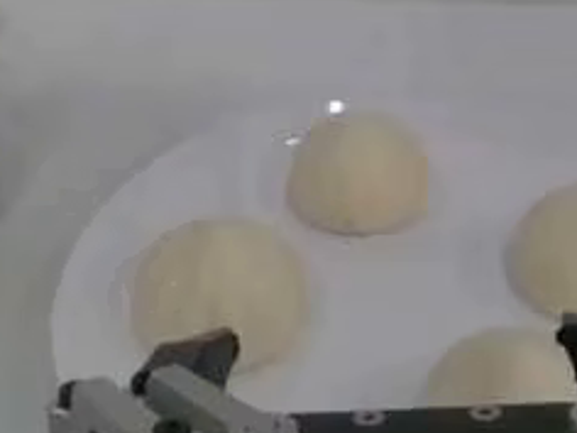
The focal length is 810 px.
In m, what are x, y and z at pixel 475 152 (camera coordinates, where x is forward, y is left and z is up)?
(0.497, -0.118, 0.040)

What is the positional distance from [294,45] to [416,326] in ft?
1.080

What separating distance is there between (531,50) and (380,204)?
26.6cm

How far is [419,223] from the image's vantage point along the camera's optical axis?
44.4cm

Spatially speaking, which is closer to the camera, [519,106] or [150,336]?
[150,336]

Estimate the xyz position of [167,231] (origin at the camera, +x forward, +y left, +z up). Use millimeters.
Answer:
(434, 63, -7)

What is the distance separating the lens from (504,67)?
0.606 meters

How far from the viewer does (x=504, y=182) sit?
0.474m

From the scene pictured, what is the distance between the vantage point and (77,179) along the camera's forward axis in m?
0.497

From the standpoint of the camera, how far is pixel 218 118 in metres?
0.553

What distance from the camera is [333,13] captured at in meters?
0.696

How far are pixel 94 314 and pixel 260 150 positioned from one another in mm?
159

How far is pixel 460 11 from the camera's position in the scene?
27.44 inches

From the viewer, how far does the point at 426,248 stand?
429 millimetres

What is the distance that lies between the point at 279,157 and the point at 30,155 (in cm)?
16.0

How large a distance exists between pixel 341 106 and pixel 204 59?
0.454ft

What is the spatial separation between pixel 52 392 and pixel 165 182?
143mm

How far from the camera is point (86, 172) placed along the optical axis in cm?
50.2

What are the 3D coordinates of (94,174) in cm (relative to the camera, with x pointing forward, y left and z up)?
(50.2, 11.7, 2.6)
